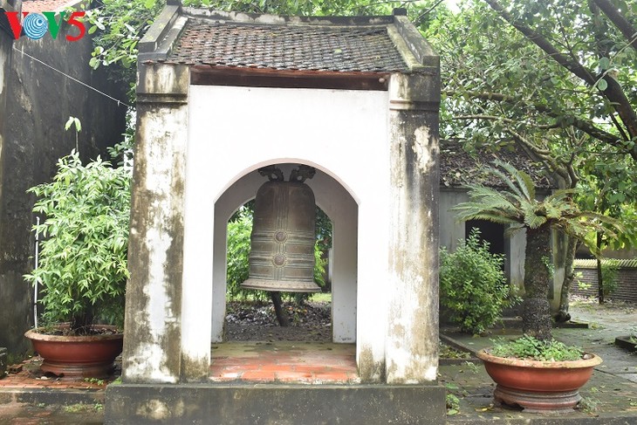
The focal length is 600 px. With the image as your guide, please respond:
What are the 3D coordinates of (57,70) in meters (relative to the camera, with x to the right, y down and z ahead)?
(-4.27, -2.32, 9.81)

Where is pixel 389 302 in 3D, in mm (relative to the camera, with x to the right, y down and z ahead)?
(747, 944, 6305)

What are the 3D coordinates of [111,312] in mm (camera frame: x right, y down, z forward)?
(-2631, 1274, 7621)

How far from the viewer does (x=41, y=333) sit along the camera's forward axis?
7.76m

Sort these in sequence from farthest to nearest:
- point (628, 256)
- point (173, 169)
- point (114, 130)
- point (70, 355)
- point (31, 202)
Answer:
point (628, 256) > point (114, 130) > point (31, 202) > point (70, 355) > point (173, 169)

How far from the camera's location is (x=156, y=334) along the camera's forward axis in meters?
6.15

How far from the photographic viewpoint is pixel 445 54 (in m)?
12.6

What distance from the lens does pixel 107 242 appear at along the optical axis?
23.0 feet

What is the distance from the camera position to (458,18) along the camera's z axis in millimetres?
13086

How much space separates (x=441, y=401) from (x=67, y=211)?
16.2ft

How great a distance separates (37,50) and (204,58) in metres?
4.07

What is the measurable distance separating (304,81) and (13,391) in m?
5.04

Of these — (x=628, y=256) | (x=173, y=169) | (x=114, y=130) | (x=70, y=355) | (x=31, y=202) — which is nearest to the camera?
(x=173, y=169)

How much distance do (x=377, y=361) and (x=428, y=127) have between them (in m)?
2.55

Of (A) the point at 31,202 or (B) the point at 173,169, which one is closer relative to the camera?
(B) the point at 173,169

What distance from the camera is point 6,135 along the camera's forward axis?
8.21 metres

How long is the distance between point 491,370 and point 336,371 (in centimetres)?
177

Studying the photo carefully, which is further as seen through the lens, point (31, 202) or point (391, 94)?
point (31, 202)

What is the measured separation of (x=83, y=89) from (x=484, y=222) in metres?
10.6

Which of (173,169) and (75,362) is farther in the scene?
(75,362)

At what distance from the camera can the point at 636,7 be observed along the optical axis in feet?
27.6

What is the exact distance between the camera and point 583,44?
31.6 ft

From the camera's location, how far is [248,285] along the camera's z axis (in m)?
7.10
